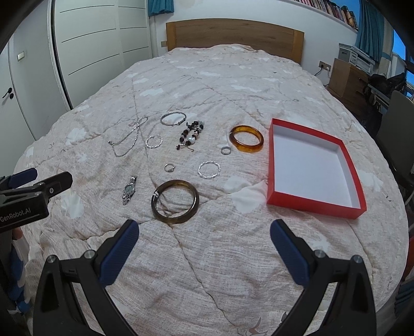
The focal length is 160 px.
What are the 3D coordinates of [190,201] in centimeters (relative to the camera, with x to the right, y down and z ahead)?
(-2.2, 4.1, 23.8)

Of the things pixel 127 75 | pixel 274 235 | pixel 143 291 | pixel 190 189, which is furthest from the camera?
pixel 127 75

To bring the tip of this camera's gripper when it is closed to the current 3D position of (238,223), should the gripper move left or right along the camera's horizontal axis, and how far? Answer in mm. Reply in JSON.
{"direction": "right", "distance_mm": 46}

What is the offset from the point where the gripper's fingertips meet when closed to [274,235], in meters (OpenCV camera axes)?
(0.047, 0.006, -0.033)

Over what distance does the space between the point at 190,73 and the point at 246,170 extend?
2.313ft

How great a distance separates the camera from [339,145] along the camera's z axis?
0.288 meters

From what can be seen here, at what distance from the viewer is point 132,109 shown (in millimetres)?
441

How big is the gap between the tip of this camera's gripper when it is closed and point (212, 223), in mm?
87

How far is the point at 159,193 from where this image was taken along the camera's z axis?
0.817ft

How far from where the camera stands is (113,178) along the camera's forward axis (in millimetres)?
273

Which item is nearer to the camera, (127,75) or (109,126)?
(109,126)

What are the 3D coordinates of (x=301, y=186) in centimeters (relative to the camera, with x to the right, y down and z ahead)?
(17.4, 2.3, 24.9)

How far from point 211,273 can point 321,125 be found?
1.657 feet

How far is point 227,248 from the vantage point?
18.3 centimetres

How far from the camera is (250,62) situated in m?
0.937

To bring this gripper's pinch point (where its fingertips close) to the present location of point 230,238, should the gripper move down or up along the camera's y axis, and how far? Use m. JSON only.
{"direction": "down", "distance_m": 0.046}

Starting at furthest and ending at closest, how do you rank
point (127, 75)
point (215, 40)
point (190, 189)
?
point (215, 40) → point (127, 75) → point (190, 189)

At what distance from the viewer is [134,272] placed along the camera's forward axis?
16.9cm

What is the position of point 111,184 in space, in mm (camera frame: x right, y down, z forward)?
(-175, 20, 263)

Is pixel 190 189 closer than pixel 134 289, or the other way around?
pixel 134 289

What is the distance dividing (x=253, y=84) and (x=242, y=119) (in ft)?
1.205

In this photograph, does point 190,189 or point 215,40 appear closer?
point 190,189

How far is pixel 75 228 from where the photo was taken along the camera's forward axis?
208mm

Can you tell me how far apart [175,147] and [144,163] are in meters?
0.069

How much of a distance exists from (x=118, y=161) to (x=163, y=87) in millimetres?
417

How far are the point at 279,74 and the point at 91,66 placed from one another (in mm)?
1427

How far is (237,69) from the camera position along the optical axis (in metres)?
0.811
